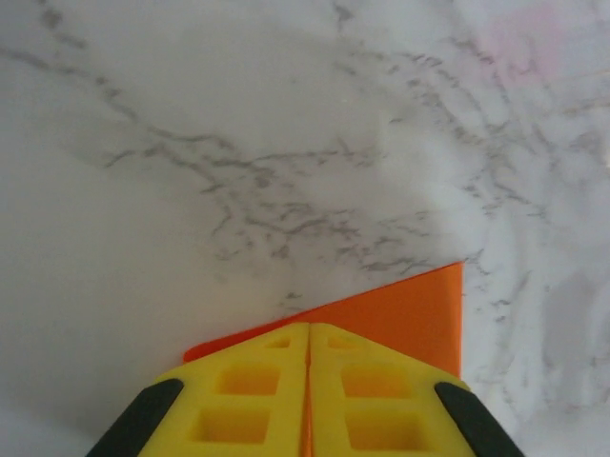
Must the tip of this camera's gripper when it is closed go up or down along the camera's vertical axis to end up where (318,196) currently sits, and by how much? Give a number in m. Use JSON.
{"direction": "up", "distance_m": 0.037}

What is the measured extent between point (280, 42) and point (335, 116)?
0.070ft

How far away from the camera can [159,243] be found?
0.07 m

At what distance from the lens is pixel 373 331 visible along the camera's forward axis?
108 millimetres

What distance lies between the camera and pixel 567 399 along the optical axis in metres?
0.20

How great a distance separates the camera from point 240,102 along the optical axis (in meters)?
0.08

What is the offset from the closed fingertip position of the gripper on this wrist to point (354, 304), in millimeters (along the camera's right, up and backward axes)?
(13, 9, -7)

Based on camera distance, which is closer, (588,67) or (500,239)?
(500,239)

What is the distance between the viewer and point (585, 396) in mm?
210

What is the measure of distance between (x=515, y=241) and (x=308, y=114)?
10.7 cm

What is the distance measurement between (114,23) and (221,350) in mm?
63

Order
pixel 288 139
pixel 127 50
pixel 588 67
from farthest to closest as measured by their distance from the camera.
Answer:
1. pixel 588 67
2. pixel 288 139
3. pixel 127 50

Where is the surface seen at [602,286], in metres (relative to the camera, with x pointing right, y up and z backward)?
(0.168, -0.033, -0.208)

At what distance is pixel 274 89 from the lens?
0.08m

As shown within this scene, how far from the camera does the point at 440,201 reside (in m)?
0.12

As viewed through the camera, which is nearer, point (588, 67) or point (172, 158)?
point (172, 158)

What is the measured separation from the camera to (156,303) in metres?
0.07

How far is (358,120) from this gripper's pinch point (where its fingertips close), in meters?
0.06

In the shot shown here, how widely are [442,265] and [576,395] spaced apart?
0.15 meters

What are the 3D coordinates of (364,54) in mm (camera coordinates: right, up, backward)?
(16, 44, -95)

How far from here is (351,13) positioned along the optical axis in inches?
3.59

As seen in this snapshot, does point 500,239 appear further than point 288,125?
Yes

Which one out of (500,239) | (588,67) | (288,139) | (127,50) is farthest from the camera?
(588,67)

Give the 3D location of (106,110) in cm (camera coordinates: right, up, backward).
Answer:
(-3.4, 2.0, -6.4)

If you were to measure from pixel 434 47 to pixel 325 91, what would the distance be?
0.04 m

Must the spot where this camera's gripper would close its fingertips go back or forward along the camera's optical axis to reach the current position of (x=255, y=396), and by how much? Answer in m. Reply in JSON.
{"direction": "back", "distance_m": 0.036}
